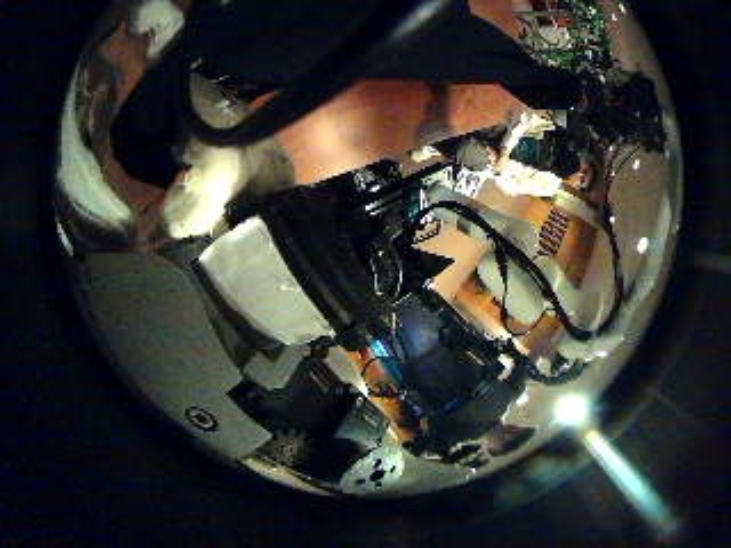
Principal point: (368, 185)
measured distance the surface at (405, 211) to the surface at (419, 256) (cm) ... 15.9
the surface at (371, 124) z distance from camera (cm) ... 28.6
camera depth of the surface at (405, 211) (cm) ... 48.6
